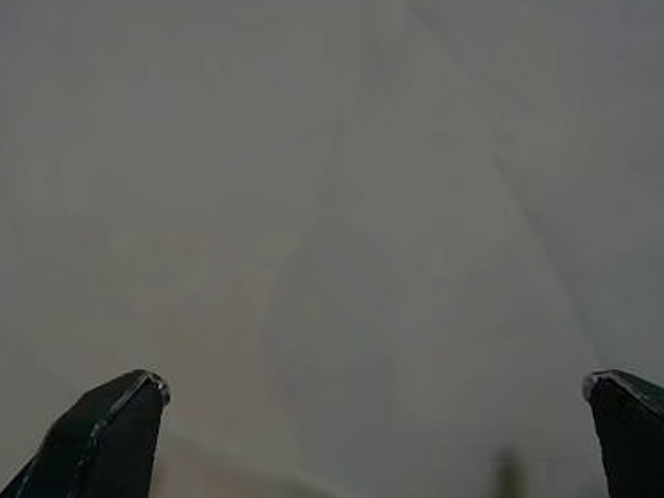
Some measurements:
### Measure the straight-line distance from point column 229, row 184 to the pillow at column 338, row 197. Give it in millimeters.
~30 millimeters

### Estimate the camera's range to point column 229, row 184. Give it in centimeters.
~20 centimeters

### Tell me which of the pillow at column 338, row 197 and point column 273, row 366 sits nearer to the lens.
point column 273, row 366

